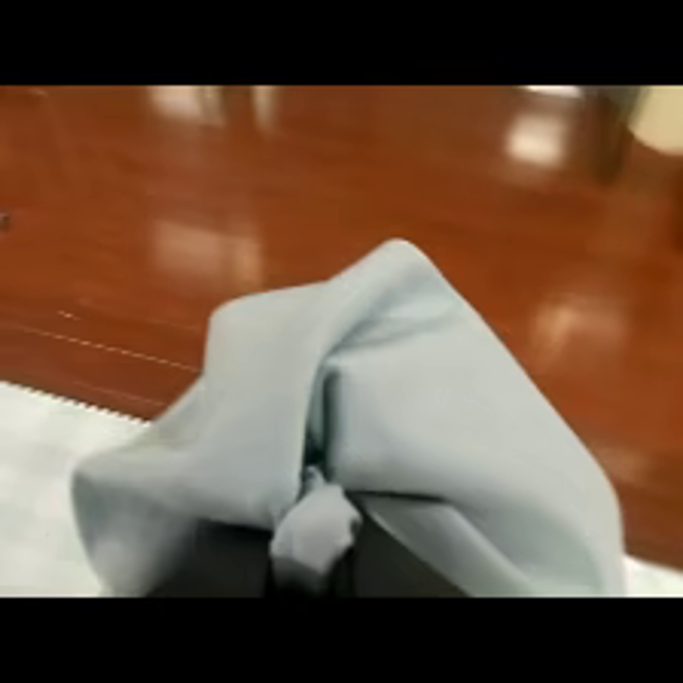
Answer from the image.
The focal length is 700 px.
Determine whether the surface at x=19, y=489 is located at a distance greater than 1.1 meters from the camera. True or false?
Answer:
False
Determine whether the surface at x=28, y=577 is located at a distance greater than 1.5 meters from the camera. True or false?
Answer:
False
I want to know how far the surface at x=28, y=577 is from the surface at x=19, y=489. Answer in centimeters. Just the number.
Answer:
9.7
